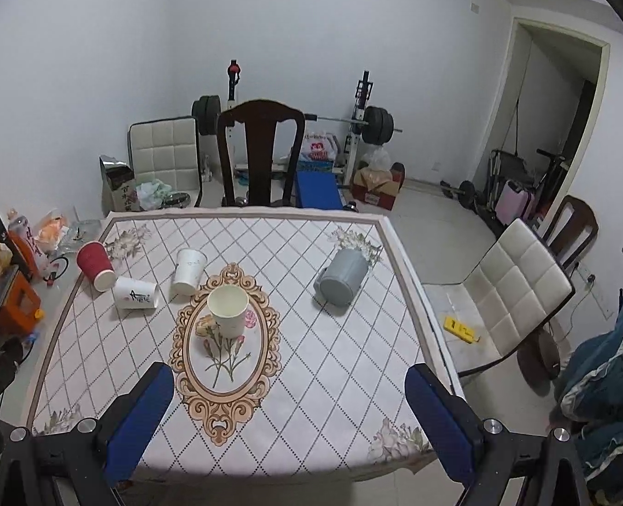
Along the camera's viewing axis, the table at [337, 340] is 55.0 centimeters out.
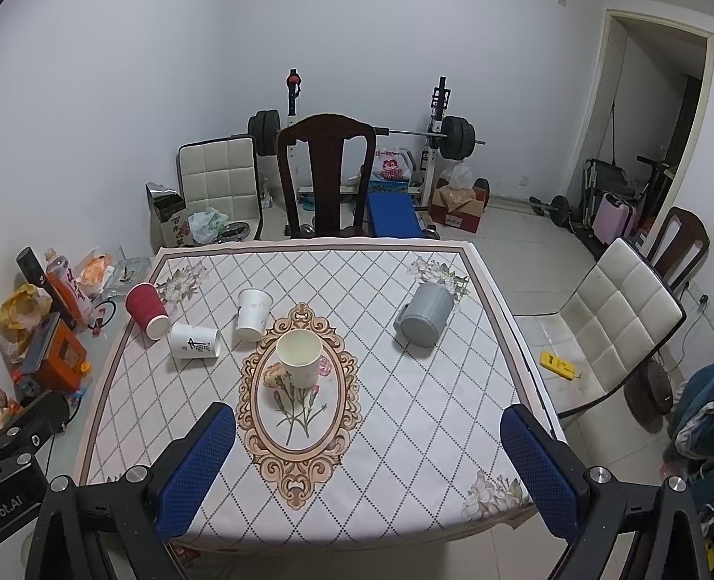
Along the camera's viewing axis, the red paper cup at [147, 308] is 56.5 centimeters out.
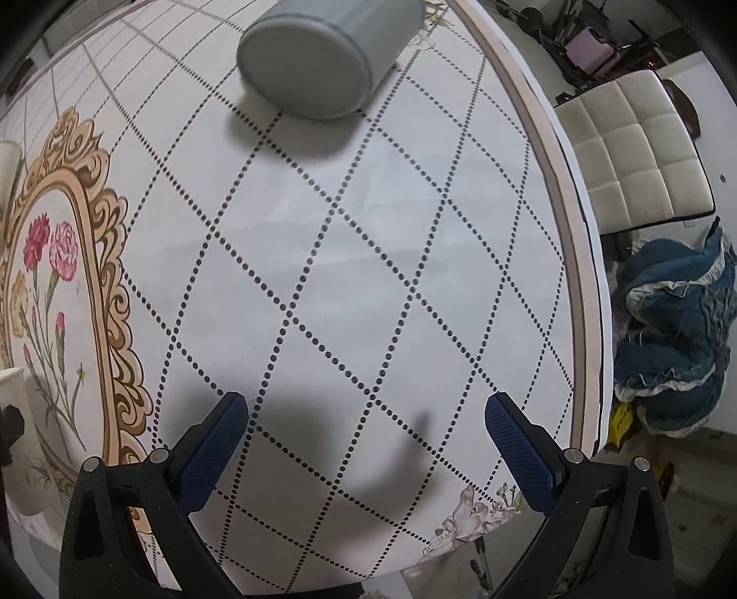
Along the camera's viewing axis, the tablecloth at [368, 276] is 15.2 centimeters out.
